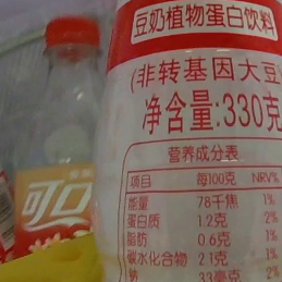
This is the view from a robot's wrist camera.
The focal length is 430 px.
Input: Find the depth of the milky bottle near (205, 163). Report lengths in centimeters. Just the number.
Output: 7.2
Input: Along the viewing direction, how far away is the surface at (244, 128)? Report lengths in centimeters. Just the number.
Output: 7.4
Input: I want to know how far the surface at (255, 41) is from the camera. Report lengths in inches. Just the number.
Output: 3.1
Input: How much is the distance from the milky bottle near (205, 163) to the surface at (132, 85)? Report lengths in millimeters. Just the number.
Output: 21
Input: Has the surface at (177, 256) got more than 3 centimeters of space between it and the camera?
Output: yes
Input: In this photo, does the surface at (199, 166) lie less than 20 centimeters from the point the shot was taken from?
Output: yes
